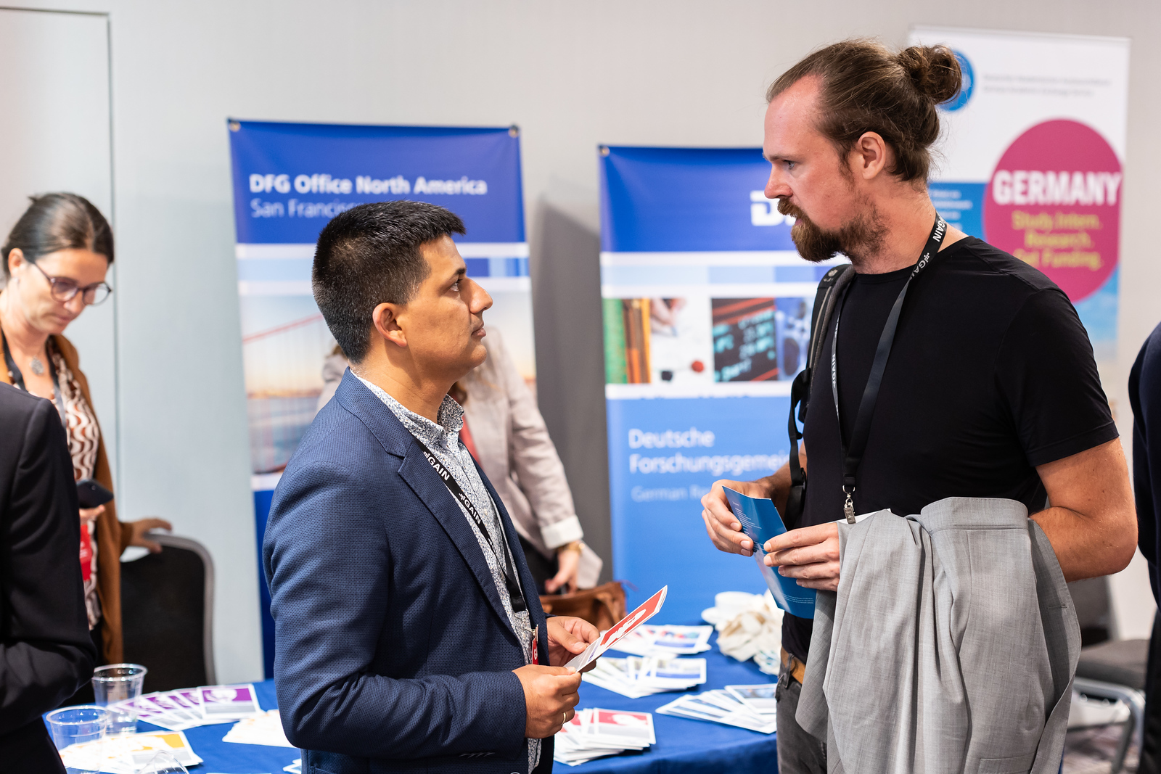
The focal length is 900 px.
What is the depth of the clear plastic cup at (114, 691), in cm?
181.8
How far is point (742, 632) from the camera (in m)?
2.520
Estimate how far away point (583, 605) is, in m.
2.656
